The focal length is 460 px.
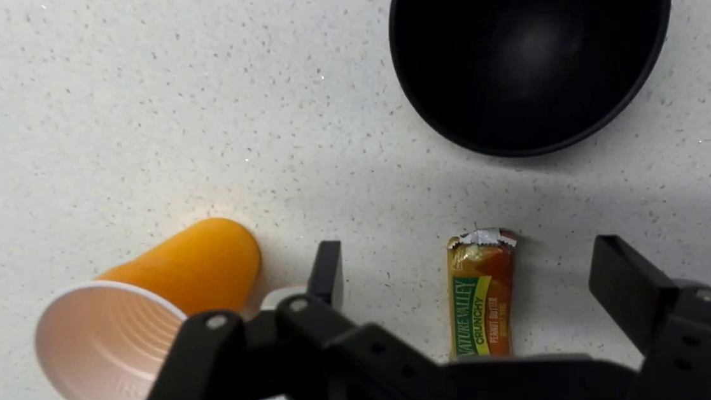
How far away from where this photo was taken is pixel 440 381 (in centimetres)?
7.9

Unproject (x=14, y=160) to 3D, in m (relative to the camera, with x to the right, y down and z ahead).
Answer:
(-0.235, -0.027, 0.335)

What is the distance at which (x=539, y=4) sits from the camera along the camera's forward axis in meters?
0.253

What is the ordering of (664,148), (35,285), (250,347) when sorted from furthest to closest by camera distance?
(35,285) → (664,148) → (250,347)

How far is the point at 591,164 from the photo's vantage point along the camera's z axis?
0.282 meters

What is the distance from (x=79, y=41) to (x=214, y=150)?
10.3 cm

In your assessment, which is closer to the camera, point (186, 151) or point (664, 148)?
point (664, 148)

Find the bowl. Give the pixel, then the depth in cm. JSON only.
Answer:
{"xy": [527, 62], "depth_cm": 26.1}

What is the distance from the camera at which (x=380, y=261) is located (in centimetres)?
32.4

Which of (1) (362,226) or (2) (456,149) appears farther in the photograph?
(1) (362,226)

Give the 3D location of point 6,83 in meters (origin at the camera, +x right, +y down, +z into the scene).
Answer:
(-0.227, -0.076, 0.316)

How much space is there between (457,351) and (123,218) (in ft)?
0.828

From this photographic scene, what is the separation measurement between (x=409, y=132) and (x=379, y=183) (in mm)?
39

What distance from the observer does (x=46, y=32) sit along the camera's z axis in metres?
0.301

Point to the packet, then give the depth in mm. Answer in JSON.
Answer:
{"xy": [481, 298], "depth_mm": 295}

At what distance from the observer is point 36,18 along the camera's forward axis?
29.8 centimetres

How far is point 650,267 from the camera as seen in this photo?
128 mm

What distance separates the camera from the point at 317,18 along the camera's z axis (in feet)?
0.903

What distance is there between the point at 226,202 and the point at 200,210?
20mm
